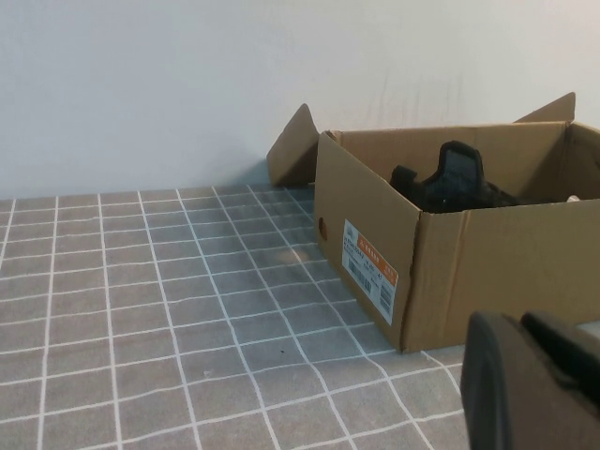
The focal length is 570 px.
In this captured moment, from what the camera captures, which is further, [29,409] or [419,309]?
[419,309]

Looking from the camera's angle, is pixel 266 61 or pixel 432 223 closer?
pixel 432 223

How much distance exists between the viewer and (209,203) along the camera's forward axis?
0.72m

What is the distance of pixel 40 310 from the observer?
49.8cm

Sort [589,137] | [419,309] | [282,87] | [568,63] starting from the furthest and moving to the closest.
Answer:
[568,63], [282,87], [589,137], [419,309]

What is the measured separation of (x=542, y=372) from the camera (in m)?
0.09

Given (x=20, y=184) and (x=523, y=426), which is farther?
(x=20, y=184)

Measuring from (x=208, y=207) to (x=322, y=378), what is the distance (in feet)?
1.12

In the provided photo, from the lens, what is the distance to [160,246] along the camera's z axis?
61.4cm

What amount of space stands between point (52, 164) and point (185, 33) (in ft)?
0.74

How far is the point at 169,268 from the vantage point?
572 mm

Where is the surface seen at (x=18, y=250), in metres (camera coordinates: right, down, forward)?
(-0.286, 0.013, 0.590)

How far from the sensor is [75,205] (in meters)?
0.69

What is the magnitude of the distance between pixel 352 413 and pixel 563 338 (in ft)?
1.05

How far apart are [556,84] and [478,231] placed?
1.789ft

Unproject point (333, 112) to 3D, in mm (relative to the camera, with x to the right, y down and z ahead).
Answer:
(50, -172, 776)

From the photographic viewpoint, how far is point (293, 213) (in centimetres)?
70.6

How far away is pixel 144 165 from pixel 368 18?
342mm

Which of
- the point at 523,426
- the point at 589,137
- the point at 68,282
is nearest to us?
the point at 523,426

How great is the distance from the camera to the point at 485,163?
65.3 centimetres

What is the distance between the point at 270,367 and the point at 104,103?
40.9cm

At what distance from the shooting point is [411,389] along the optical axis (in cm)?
42.5

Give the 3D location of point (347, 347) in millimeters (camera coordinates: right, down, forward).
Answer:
(42, 90, 467)
